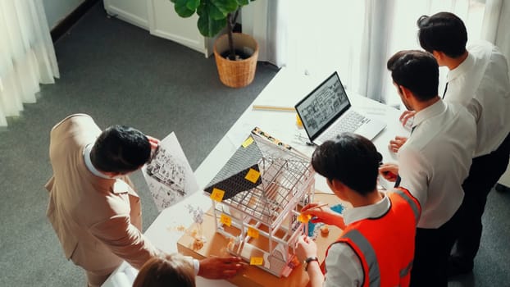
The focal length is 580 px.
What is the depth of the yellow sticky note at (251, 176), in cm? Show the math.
Edge pixels: (247, 173), (258, 179)
Actual size across the line of sight ≈ 4.7 cm
Size in pixels = √((258 − 247)² + (179 − 173)²) = 13 px
Distance = focal length × actual size ÷ size in pixels = 580 × 4.7 ÷ 13 = 209.7 cm
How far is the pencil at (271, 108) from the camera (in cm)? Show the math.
Edge pixels: (252, 107), (295, 109)
Actual size across the line of sight ≈ 23.3 cm
Size in pixels = √((295 − 252)² + (109 − 107)²) = 43 px
Distance = focal length × actual size ÷ size in pixels = 580 × 23.3 ÷ 43 = 314.3 cm
